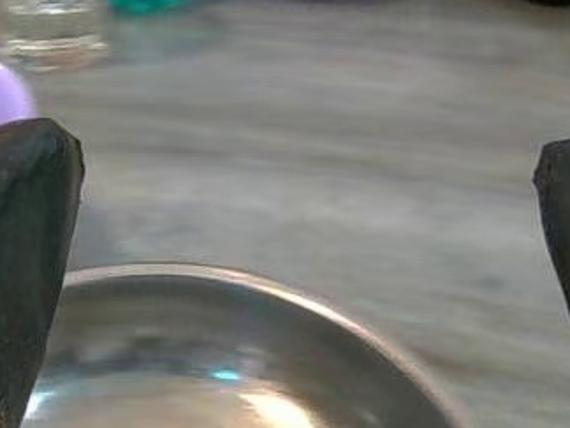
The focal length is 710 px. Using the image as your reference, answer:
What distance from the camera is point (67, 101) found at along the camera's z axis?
0.33 metres

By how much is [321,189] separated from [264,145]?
0.04 meters

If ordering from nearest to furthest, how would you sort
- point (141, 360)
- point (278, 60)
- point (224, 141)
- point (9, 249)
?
point (9, 249)
point (141, 360)
point (224, 141)
point (278, 60)

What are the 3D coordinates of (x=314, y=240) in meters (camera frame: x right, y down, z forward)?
(0.010, 0.009, 0.256)

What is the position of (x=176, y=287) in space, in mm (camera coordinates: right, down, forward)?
(-28, 19, 184)

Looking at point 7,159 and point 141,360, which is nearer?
point 7,159

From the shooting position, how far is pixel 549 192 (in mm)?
101

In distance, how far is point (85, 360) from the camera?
173 millimetres

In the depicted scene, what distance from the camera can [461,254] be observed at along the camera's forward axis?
255 millimetres

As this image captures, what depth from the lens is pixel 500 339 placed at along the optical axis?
0.725 ft

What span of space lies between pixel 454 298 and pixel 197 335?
94 mm

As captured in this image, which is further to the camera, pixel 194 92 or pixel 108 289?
pixel 194 92

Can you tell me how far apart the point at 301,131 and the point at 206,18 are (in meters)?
0.15

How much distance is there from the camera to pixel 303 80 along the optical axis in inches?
14.43

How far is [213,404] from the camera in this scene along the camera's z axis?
17.5 centimetres

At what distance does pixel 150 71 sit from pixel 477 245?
0.636 feet

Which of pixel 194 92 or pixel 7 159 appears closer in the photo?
pixel 7 159

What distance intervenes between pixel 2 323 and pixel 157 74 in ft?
0.99

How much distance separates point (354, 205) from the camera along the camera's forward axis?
0.28 meters

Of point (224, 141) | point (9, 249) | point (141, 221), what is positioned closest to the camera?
point (9, 249)

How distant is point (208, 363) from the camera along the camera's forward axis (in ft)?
0.58

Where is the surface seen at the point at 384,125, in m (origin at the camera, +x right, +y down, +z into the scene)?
(0.046, -0.042, 0.332)

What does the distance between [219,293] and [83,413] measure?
43 millimetres
